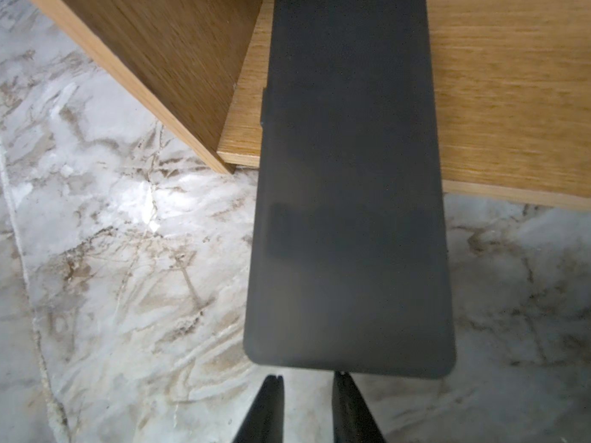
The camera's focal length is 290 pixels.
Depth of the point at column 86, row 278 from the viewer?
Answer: 7.1 in
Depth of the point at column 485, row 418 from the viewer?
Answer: 4.4 in
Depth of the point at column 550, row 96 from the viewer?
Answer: 4.7 in
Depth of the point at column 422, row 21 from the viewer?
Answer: 4.6 in
